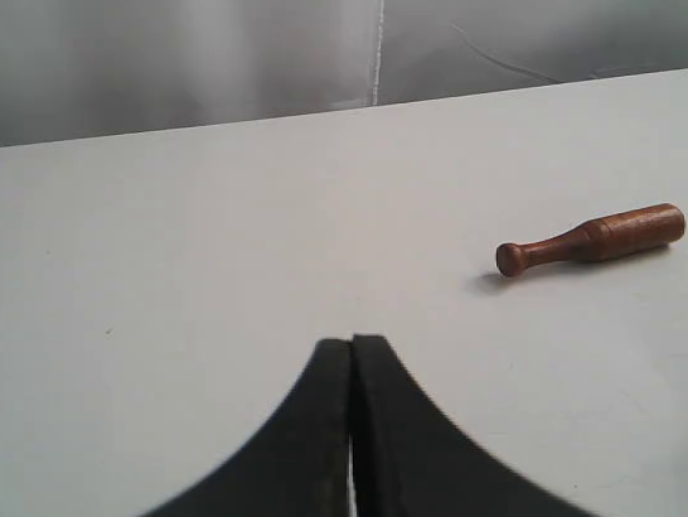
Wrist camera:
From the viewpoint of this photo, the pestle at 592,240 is 407 mm away.
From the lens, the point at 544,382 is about 347 mm away.
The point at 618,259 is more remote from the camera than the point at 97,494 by 92 mm.
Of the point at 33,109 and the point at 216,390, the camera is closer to the point at 216,390.
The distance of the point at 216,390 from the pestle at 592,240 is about 258 mm.
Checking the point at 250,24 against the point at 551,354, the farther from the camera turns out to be the point at 250,24.
